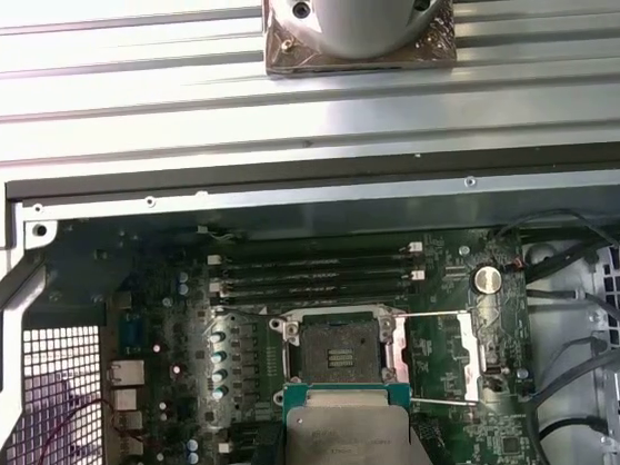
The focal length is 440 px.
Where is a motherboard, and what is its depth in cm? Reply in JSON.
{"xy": [227, 322], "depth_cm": 33.4}
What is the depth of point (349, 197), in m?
0.19
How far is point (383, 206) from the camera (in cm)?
25.0
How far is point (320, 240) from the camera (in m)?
0.34
